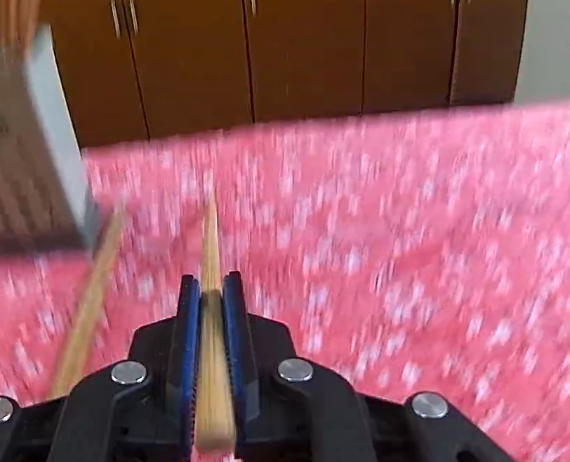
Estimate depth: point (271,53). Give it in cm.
136.2 cm
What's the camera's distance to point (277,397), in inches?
3.0 in
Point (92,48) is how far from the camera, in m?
1.204 m
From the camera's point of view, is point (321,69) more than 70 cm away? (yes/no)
yes
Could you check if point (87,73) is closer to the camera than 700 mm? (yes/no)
no
